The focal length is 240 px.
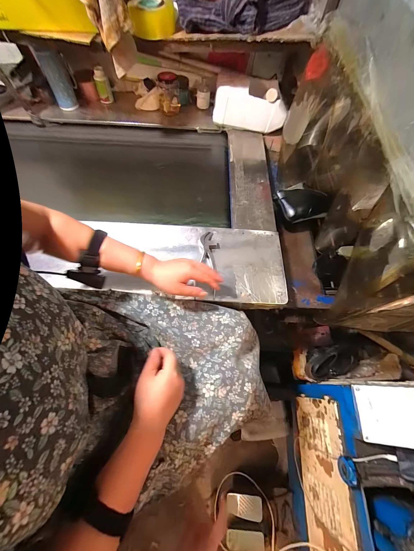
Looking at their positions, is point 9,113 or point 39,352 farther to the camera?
point 9,113

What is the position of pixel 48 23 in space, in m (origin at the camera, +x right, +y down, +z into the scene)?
(-0.393, -0.623, 0.586)

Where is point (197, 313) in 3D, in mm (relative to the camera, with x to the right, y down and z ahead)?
(-21, 85, 535)

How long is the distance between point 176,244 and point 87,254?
0.251 meters

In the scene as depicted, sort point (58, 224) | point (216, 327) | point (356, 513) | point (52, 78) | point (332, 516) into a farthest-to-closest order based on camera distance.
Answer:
point (52, 78) > point (332, 516) > point (356, 513) > point (216, 327) > point (58, 224)

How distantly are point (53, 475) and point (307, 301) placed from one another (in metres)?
0.631

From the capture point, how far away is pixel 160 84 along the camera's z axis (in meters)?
0.835

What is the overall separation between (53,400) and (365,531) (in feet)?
2.583

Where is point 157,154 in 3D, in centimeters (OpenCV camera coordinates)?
(-17.9, -43.2, 85.0)

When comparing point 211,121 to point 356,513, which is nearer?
point 356,513

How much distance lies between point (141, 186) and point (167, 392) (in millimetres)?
680

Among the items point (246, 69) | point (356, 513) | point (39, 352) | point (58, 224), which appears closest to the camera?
point (39, 352)

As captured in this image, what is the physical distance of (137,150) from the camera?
0.861 m

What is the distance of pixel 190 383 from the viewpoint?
46.2 centimetres

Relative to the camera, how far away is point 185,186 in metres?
0.782

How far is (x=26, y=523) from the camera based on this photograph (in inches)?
8.24

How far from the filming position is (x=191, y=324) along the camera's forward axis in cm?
52.4

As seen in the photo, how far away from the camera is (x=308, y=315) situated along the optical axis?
0.771 metres

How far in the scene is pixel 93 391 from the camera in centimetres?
38.3

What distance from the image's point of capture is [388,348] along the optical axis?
2.844 ft

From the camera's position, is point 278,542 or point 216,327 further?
point 278,542

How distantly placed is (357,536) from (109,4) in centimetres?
135.6

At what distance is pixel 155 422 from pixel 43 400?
175 mm
